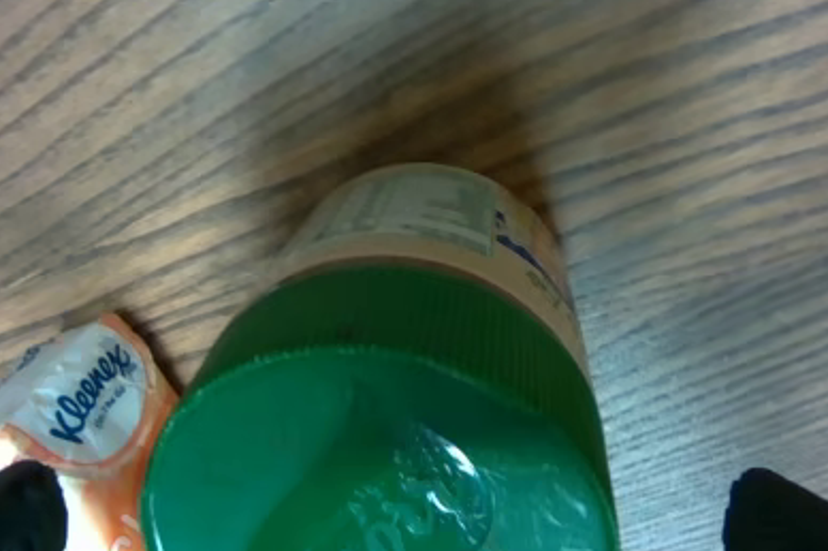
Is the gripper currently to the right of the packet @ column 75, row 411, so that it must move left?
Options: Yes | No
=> Yes
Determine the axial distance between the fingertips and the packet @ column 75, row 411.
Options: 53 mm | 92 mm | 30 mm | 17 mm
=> 53 mm
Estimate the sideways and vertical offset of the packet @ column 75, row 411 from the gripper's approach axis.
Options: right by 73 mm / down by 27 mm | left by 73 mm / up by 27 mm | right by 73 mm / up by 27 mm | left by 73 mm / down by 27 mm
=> left by 73 mm / down by 27 mm
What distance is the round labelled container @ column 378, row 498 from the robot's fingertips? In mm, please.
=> 8 mm
